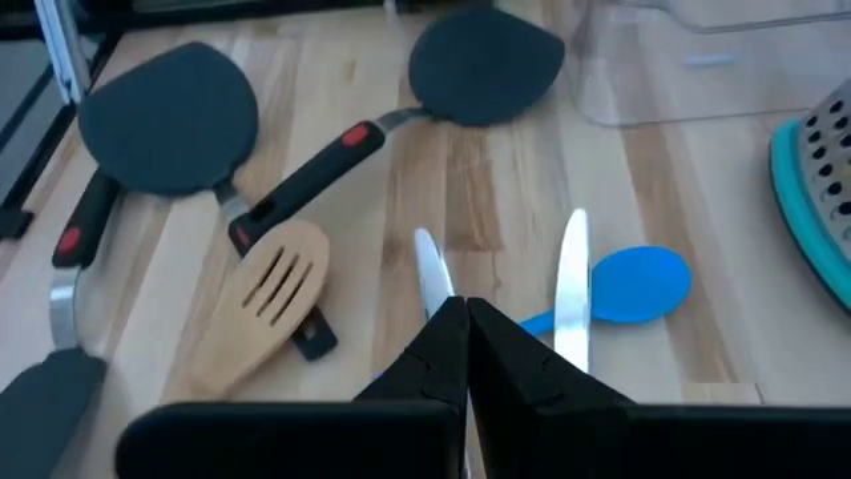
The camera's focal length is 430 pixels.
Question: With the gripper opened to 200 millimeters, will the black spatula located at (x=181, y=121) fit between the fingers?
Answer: Yes.

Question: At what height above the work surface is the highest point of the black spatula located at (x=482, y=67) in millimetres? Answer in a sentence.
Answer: Its top is 38 millimeters up.

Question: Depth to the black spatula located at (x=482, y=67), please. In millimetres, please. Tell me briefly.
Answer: 352 millimeters from the camera.

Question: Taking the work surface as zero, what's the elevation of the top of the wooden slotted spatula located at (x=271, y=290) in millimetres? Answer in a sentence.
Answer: Its top is 31 millimeters up.

